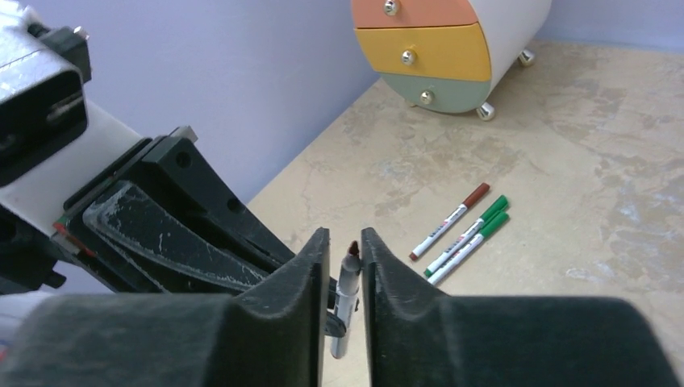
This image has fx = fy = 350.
- Sideways, where's the pen located at [483, 189] compared to the fingertips?
- 181 millimeters to the right
- Is the gripper going to be short of the pen located at [483, 189] even after moving 370 millimeters in the direction it points?
- No
